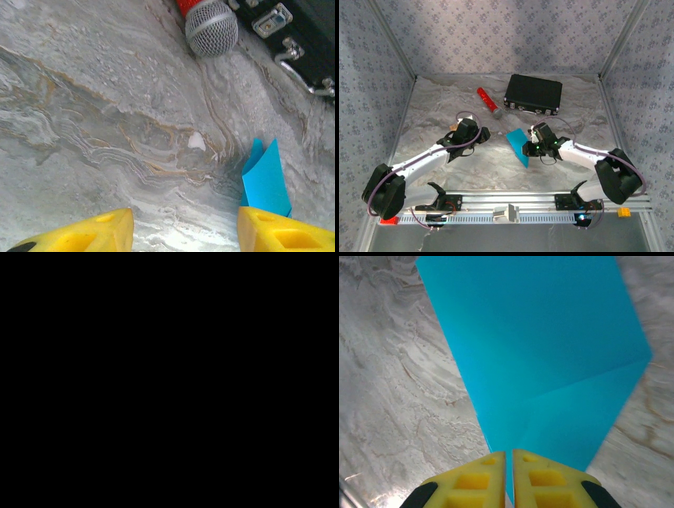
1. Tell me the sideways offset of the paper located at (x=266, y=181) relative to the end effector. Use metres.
Taken left-right from the claw, the paper located at (x=266, y=181) is located 0.09 metres right.
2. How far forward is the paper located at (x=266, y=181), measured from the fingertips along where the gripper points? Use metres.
The forward distance from the fingertips along the gripper's axis to the paper located at (x=266, y=181) is 0.13 metres.
